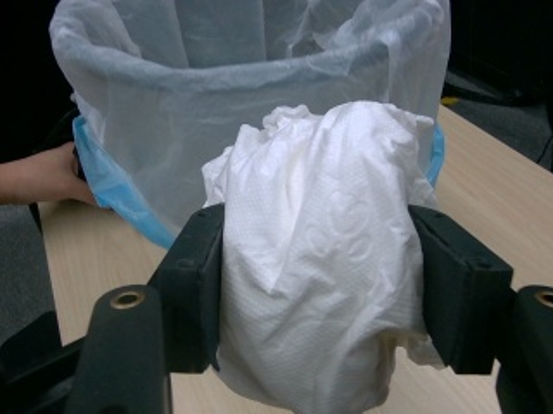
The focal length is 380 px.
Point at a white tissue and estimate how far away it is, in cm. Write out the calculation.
Pixel: (317, 180)
Edges: (224, 265), (420, 253)
Apparent span = sqrt((420 - 224)^2 + (265 - 253)^2) = 196 px
Actual span: about 4.3 cm
Depth = focal length * actual span / apparent span = 380 * 4.3 / 196 = 8.3 cm
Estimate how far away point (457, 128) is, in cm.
56.0
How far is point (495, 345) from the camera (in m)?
0.07
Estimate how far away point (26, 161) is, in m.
0.41
